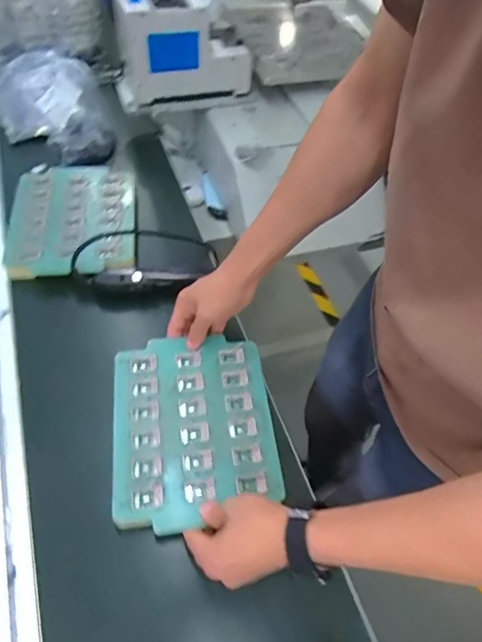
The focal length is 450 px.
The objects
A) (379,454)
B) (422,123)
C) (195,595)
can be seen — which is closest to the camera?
(422,123)

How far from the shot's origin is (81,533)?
715 millimetres

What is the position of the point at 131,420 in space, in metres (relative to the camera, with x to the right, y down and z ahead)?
(-0.126, 0.115, 0.517)

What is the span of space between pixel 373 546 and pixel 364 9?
49.47 inches

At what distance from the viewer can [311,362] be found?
159.6 cm

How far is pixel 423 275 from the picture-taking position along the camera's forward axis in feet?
1.115

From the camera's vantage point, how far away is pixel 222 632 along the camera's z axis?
2.364 feet

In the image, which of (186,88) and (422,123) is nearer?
(422,123)

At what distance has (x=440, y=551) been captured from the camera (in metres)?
0.301

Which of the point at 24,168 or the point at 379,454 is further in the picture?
the point at 24,168

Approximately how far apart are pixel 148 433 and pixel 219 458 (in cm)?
8.8

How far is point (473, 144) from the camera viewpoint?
10.30 inches

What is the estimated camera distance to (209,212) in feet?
2.780

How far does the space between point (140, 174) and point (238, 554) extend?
628 mm

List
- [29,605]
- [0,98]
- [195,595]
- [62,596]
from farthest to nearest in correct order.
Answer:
[0,98] → [195,595] → [62,596] → [29,605]

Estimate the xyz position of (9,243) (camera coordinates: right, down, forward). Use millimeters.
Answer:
(-330, -111, 638)

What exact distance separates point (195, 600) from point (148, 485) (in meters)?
0.399

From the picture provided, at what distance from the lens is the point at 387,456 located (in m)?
0.570

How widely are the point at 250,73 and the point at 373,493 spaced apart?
717 millimetres

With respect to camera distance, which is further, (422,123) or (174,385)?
(174,385)

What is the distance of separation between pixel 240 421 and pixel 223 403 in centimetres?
3.0

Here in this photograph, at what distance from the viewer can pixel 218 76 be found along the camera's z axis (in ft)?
2.492

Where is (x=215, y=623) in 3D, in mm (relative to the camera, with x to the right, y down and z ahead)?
(-41, 492, 729)
